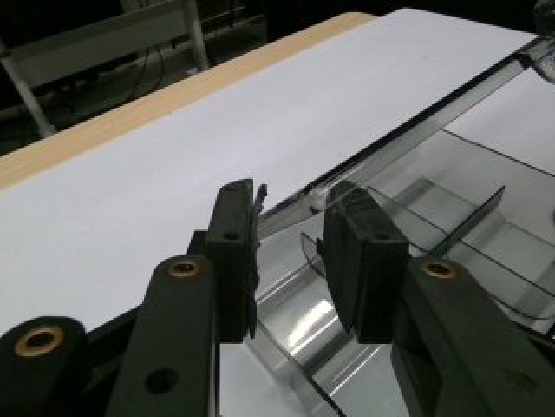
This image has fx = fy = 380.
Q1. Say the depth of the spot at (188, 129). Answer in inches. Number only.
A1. 14.1

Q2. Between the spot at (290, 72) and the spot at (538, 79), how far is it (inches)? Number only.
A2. 9.9

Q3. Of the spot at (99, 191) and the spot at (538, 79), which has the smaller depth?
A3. spot at (99, 191)

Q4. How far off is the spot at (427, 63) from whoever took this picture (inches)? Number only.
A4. 16.6

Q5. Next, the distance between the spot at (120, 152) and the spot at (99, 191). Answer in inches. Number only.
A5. 2.1

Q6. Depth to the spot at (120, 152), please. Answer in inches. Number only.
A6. 13.4

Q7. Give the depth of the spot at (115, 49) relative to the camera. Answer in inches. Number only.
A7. 58.3

